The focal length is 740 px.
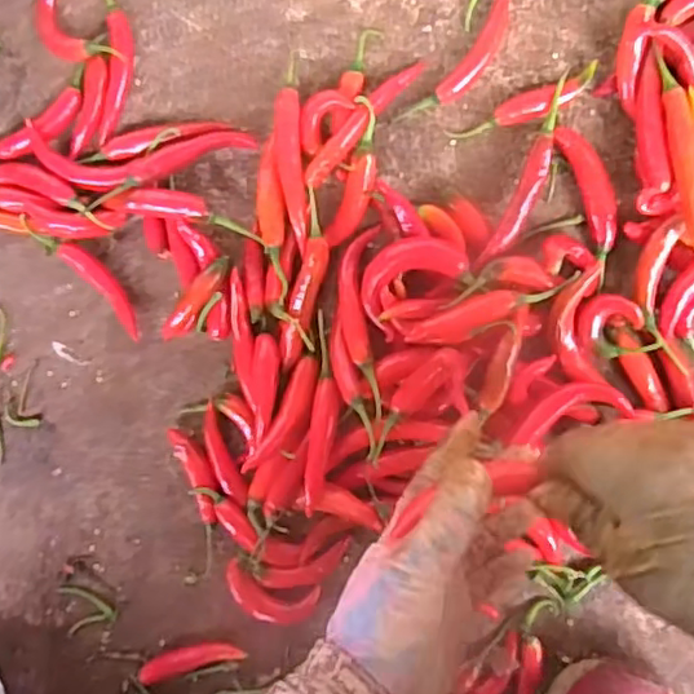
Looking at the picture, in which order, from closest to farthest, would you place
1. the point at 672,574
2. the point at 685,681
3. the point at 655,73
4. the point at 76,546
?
the point at 672,574 < the point at 655,73 < the point at 685,681 < the point at 76,546

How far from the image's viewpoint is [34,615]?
0.594 meters

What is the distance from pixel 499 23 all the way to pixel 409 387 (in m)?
0.259

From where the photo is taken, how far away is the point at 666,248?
1.567 ft

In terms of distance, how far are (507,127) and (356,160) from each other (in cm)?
10.8

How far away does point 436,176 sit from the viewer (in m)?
0.520

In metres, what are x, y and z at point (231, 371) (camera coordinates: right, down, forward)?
(-0.083, 0.016, 0.550)

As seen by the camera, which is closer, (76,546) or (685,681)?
(685,681)

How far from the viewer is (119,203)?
536 mm

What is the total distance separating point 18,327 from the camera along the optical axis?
1.906 feet

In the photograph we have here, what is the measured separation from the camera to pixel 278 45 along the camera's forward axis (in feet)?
1.724

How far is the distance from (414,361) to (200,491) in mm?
182

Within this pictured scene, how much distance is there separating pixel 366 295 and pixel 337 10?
0.207 metres

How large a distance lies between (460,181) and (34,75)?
0.329 meters

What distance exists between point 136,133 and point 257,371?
198 mm

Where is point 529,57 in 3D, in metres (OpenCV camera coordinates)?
(0.128, -0.203, 0.502)

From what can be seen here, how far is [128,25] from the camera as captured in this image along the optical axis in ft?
1.751

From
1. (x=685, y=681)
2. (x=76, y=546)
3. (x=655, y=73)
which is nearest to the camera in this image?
(x=655, y=73)

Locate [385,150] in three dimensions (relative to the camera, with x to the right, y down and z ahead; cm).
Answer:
(2.8, -14.1, 52.0)

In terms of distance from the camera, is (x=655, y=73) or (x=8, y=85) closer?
(x=655, y=73)

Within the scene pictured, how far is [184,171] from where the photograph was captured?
0.538 metres

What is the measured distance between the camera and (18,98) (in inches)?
21.88

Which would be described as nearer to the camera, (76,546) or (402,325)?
(402,325)
